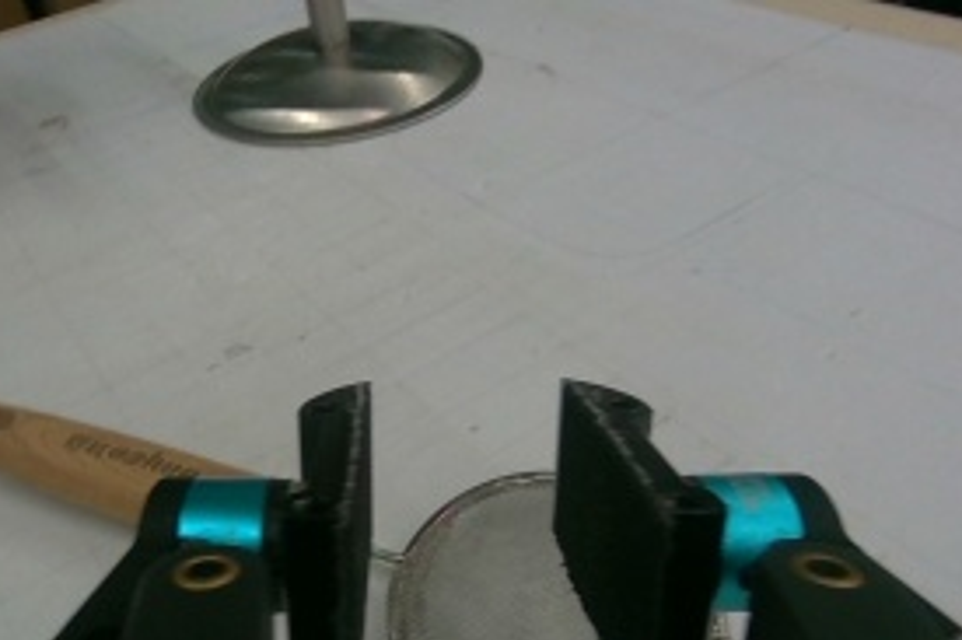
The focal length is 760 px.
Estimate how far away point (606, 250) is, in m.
0.258
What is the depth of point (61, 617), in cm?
17.9
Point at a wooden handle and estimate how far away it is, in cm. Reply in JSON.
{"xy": [92, 463], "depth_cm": 18.6}
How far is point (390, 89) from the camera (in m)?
0.357
